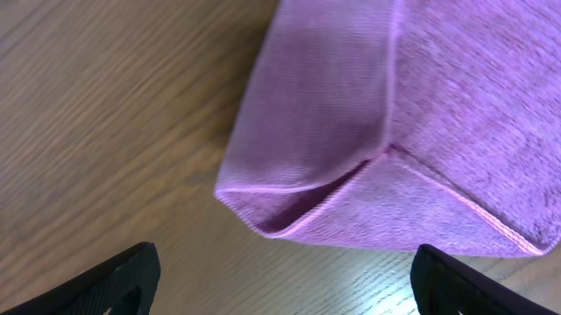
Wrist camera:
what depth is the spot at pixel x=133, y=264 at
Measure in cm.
Estimated at 8.1 cm.
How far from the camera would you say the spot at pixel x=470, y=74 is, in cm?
Approximately 16.7 cm.
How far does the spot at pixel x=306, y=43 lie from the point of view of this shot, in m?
It's about 0.186 m away.
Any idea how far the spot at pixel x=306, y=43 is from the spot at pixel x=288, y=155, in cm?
Roughly 7.4 cm.
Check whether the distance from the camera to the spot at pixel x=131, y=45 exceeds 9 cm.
yes
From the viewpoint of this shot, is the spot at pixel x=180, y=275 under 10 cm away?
no
